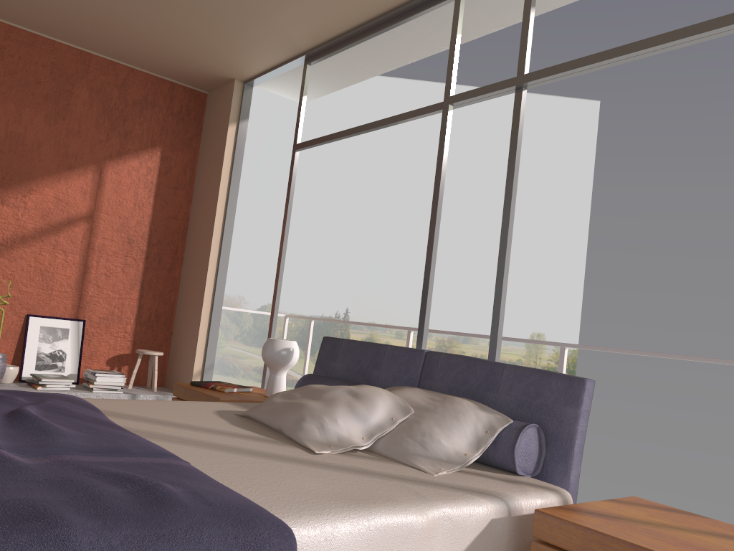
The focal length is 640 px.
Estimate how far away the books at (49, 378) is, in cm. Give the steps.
Edges: (33, 377), (73, 379)
True size ≈ 32.4 cm
Size in pixels = sqrt((73 - 33)^2 + (379 - 377)^2) = 40 px
Distance = focal length * true size / size in pixels = 640 * 32.4 / 40 = 518.4 cm
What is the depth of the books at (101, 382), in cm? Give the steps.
Edges: (85, 379), (125, 382)
True size ≈ 33.4 cm
Size in pixels = sqrt((125 - 85)^2 + (382 - 379)^2) = 40 px
Distance = focal length * true size / size in pixels = 640 * 33.4 / 40 = 534.4 cm
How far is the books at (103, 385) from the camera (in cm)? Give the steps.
Edges: (86, 383), (123, 387)
True size ≈ 30.5 cm
Size in pixels = sqrt((123 - 86)^2 + (387 - 383)^2) = 37 px
Distance = focal length * true size / size in pixels = 640 * 30.5 / 37 = 527.6 cm
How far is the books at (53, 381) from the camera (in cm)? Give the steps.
Edges: (35, 381), (72, 382)
True size ≈ 30.2 cm
Size in pixels = sqrt((72 - 35)^2 + (382 - 381)^2) = 37 px
Distance = focal length * true size / size in pixels = 640 * 30.2 / 37 = 522.4 cm
